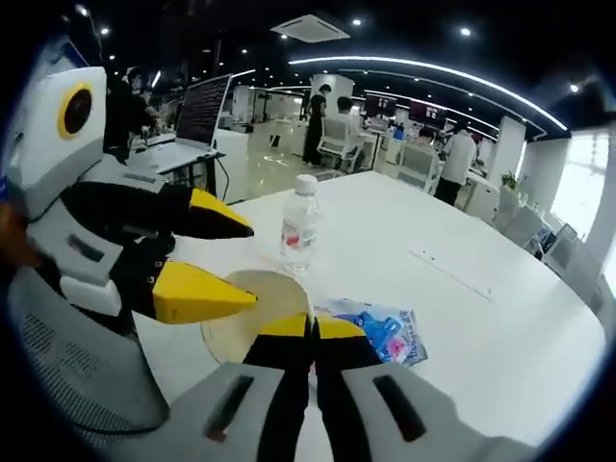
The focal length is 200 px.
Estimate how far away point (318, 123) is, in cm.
334.2
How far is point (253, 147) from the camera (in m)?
4.76
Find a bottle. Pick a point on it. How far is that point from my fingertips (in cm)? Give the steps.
Where the fingertips would meet: pixel (328, 310), depth: about 12.8 cm
Bottle: pixel (300, 212), depth: about 31.1 cm
Forward = object depth - fingertip depth = 31.1 - 12.8 = 18.3 cm
Right of the fingertips: about -2.8 cm
Down from the fingertips: about -7.9 cm
Total distance = sqrt(forward^2 + right^2 + down^2) = sqrt(18.3^2 + (-2.8)^2 + (-7.9)^2) = 20.1 cm
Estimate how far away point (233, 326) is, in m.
0.12
